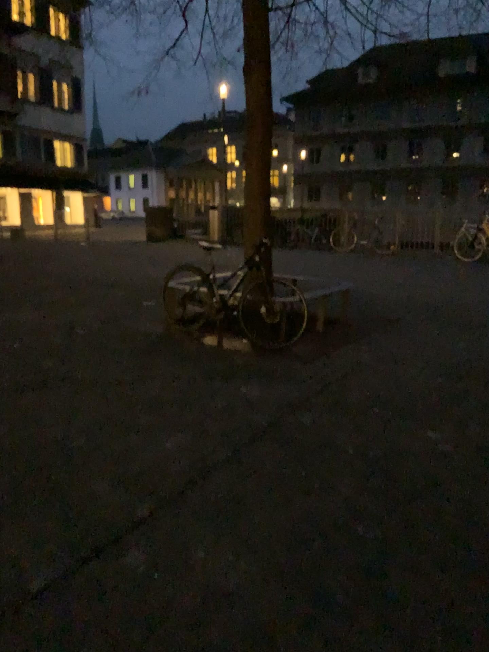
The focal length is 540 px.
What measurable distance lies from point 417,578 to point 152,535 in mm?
1017

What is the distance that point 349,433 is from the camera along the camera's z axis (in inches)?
128

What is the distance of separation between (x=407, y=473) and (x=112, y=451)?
1.54 meters

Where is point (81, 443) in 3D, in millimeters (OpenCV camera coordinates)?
(-888, 681, 2977)

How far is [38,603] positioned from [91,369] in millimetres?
2596

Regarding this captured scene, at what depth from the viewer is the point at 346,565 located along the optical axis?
202cm

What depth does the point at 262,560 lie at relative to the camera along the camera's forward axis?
6.67 feet

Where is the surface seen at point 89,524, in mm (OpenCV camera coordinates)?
(-633, 845, 2230)

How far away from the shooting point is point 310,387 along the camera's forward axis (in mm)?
4059

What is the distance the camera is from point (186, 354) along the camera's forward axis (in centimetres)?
478

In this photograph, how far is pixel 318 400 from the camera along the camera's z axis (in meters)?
3.80

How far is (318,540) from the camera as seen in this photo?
7.13 ft

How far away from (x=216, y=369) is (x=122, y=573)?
251cm

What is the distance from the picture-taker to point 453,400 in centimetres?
387

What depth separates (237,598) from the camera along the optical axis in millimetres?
1831

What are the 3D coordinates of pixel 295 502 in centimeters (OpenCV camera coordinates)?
(23, 83, 245)

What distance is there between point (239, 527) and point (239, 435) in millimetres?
930

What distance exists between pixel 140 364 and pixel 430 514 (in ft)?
8.85
